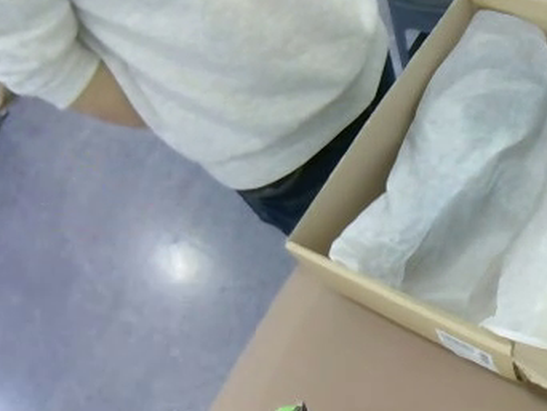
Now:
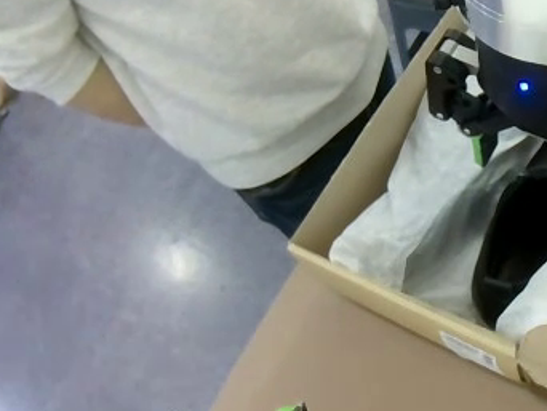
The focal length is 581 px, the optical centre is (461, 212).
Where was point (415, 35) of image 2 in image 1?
[414, 36]
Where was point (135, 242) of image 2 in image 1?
[135, 242]
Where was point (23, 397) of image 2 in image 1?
[23, 397]
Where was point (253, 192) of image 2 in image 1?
[255, 193]
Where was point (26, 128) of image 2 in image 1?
[26, 129]
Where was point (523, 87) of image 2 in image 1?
moved
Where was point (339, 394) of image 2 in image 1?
[339, 394]
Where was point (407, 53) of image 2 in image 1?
[406, 54]
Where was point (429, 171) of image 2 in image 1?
[428, 173]
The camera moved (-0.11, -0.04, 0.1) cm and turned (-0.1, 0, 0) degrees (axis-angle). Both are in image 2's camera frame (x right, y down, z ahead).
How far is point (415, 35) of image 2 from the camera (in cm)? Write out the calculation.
In image 1: (414, 36)
Lens distortion: small
Without the rotation = (414, 36) rotated by (0.1, 0, 0) degrees = (414, 35)
Shift in x = 414 - 415 = -1 px, too small to triangulate
Estimated depth: about 160.2 cm
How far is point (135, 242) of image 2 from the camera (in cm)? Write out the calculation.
In image 1: (135, 242)
Lens distortion: too large to triangulate
Estimated depth: about 186.9 cm
